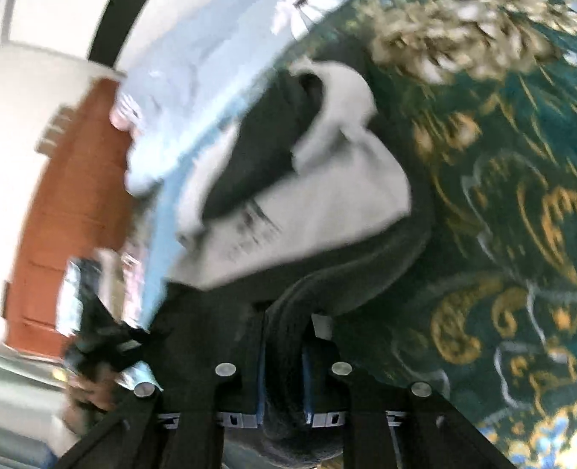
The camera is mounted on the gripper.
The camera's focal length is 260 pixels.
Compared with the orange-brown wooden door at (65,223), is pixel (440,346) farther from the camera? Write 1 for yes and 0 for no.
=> 0
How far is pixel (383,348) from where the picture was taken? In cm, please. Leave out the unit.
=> 16.3
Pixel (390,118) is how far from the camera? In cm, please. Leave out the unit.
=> 21.4
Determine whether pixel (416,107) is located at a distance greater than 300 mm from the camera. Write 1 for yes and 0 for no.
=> 0
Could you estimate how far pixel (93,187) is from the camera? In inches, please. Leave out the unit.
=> 41.4
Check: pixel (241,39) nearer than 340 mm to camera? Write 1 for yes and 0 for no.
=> 0
